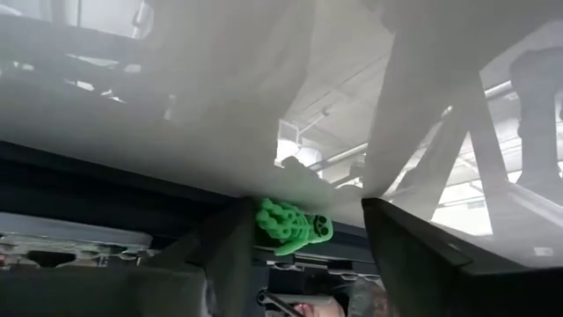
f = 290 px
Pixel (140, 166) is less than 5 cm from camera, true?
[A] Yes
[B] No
B
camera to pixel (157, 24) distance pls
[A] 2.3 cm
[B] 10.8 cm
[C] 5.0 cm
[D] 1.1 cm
C
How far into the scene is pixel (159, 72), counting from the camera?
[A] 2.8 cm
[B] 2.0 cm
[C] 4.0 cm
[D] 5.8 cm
D
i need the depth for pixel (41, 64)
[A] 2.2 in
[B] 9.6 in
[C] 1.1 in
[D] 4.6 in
A
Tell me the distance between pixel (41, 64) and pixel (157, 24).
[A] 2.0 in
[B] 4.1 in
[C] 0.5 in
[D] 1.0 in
D
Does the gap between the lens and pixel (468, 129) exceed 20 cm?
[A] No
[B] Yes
A
